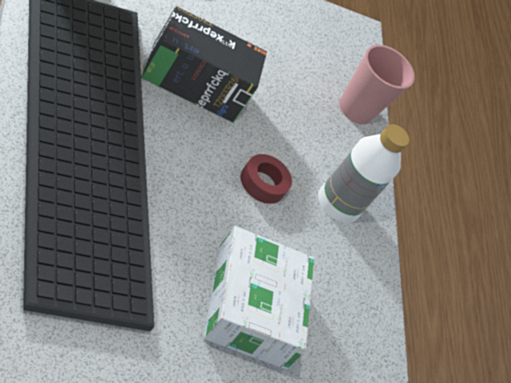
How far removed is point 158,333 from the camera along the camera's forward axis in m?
1.258

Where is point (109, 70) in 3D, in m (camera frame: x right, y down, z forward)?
(-0.163, -0.135, 1.421)

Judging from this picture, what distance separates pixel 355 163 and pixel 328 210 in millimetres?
77

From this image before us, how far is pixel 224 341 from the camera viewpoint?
127.8 centimetres

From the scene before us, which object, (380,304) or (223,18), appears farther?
(223,18)

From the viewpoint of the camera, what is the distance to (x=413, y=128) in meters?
2.741

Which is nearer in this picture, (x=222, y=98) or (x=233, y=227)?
(x=233, y=227)

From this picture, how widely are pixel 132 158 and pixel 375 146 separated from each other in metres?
0.267

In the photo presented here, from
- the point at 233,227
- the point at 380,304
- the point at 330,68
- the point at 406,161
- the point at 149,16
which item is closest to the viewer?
the point at 233,227

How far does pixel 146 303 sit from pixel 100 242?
7.9 centimetres

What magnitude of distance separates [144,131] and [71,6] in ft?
0.574

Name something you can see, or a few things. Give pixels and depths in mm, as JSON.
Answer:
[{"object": "bottle", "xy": [363, 175], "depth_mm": 1412}]

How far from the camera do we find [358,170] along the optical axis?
4.637ft

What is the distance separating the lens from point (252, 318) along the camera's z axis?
126.8cm

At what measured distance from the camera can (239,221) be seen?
1.398 metres

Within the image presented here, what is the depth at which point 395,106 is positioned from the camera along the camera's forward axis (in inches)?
108.59

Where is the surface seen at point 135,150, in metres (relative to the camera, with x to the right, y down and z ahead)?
(-0.129, -0.044, 1.366)

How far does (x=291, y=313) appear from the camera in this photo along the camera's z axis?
1.295 metres
